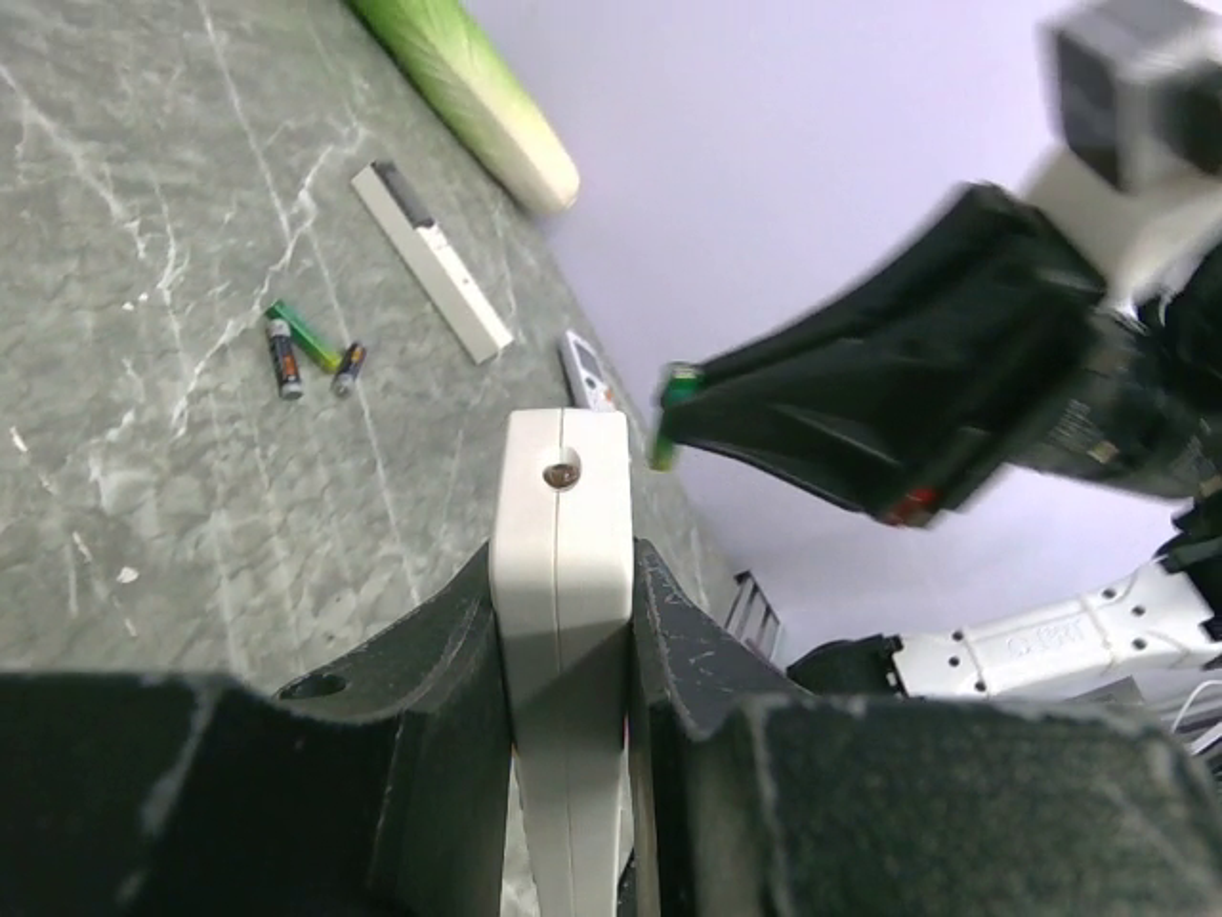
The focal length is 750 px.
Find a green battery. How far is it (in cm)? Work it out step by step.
Pixel: (308, 339)
Edge pixels: (271, 305), (337, 368)
Apparent size = √((337 - 271)² + (368 - 305)²) = 91 px
True size ≈ 4.5 cm
Depth = focal length × true size / apparent size = 750 × 4.5 / 91 = 37.1 cm
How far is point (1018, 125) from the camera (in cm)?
68.5
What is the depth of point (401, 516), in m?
0.396
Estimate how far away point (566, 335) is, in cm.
68.1
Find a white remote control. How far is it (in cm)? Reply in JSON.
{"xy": [583, 367], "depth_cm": 66.1}
